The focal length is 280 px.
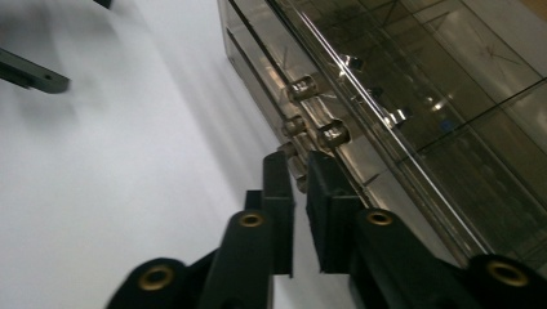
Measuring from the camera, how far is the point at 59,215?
0.612ft

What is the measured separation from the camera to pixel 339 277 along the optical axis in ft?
0.58

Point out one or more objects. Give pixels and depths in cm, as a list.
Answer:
- small metal knobs [332, 133]: 9.7 cm

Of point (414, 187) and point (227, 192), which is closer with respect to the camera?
point (414, 187)

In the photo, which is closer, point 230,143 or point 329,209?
point 329,209

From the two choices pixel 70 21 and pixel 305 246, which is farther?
pixel 70 21

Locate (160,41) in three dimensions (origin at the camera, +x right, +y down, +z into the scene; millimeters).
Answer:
(-98, -99, 244)

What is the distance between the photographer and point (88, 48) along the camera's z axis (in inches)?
9.41

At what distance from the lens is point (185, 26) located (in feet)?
0.83

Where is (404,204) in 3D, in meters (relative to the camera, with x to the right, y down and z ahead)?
(0.039, 0.015, 0.082)

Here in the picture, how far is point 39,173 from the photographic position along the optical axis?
0.645ft

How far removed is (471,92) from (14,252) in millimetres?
318

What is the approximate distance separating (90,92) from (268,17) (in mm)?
180

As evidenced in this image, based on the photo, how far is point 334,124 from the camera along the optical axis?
9.8 cm

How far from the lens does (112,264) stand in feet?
0.58

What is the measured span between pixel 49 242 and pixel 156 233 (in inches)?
2.69

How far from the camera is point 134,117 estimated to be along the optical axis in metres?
0.21

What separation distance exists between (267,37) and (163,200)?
128 mm
